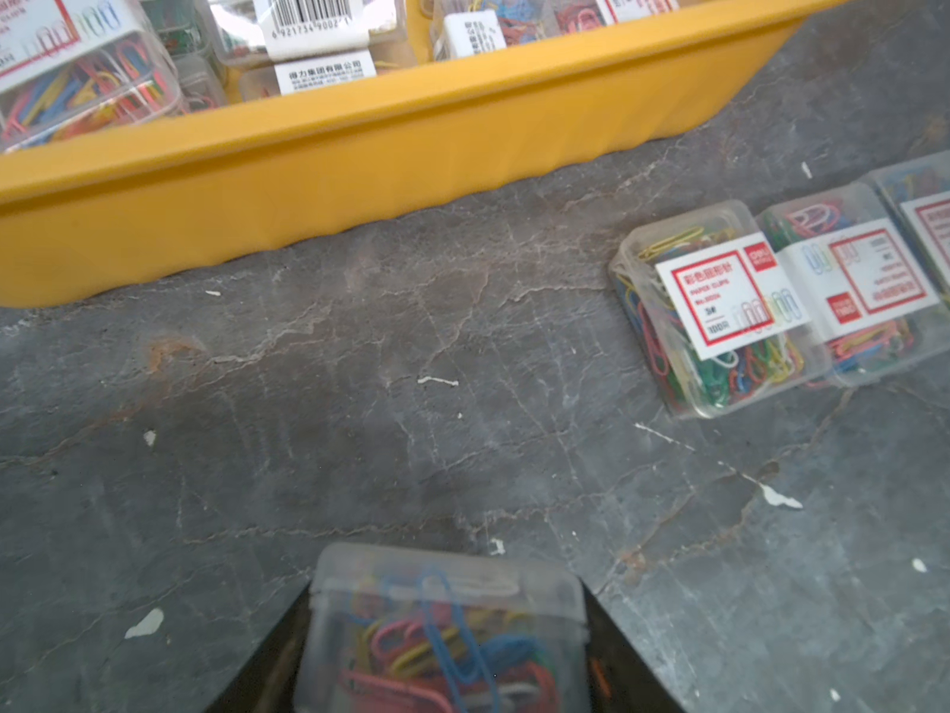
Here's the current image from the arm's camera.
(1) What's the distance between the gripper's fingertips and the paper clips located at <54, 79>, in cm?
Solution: 16.6cm.
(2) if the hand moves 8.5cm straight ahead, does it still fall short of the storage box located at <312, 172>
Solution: No.
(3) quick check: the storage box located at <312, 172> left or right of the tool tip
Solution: Left.
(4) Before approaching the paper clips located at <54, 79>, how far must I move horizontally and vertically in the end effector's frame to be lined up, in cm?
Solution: Left by 10.9cm / up by 10.3cm.
